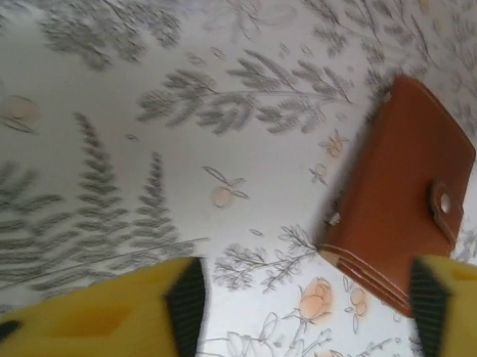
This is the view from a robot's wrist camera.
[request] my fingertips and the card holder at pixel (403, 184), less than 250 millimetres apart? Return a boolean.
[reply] True
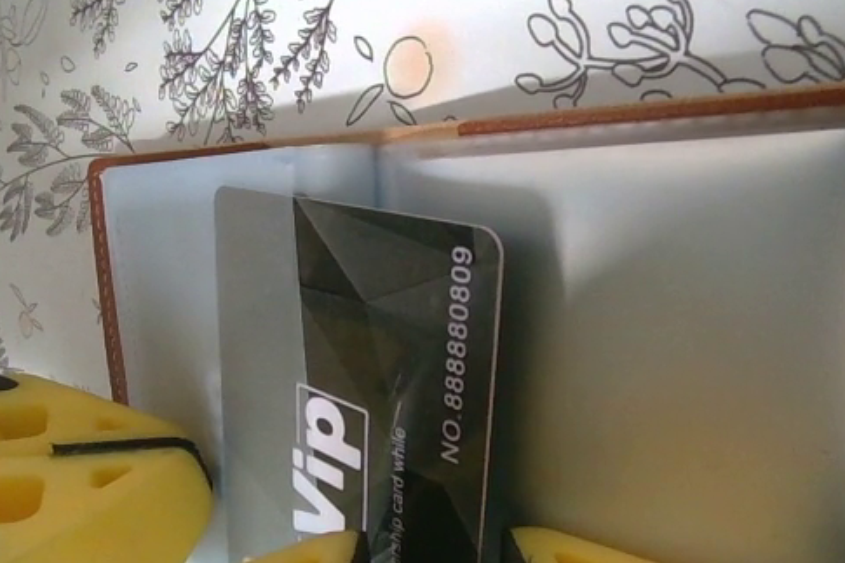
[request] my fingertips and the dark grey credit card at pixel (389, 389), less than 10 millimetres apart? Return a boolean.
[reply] False
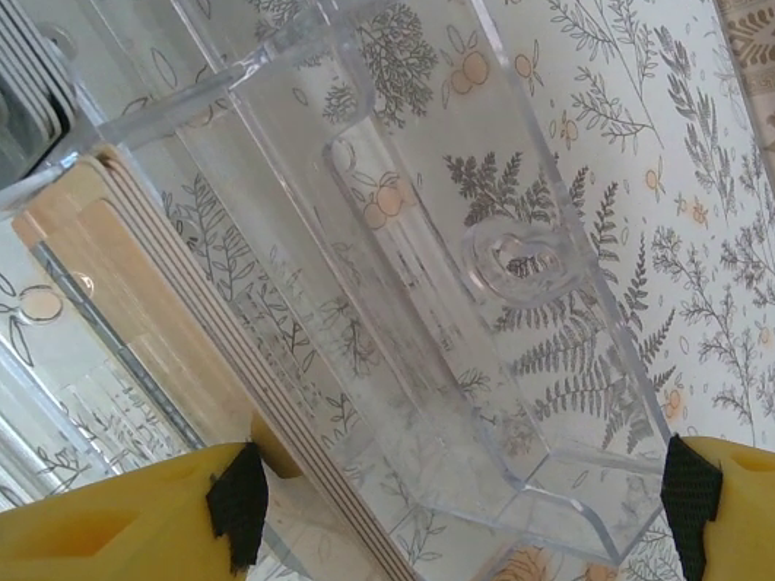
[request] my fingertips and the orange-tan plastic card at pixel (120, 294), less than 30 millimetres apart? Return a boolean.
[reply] False
